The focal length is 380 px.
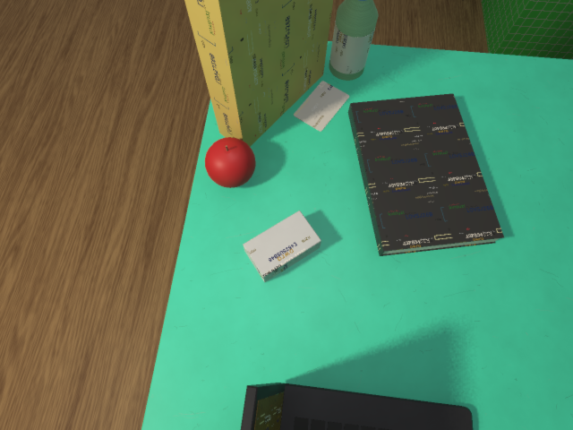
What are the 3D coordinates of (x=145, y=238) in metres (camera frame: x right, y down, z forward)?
(-0.539, 0.091, 1.465)

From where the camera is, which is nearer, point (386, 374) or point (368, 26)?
point (386, 374)

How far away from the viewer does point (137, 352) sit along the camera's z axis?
1.310 metres

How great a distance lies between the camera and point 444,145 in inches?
22.19

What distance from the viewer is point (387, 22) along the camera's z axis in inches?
74.92

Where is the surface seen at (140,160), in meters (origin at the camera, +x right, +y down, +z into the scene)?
(-0.609, -0.225, 1.595)

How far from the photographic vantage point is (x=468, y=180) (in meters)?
0.542

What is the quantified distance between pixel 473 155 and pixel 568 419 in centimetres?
34.9

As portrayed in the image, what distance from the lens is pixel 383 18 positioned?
1914mm

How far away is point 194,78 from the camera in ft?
5.779

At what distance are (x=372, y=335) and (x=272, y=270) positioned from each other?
0.150m

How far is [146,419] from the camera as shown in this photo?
0.446 m

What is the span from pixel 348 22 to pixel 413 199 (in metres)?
0.264

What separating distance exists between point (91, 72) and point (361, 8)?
1.641 metres

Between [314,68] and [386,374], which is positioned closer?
[386,374]

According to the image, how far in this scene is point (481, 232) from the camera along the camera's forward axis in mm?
512

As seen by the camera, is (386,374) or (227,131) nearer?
(386,374)
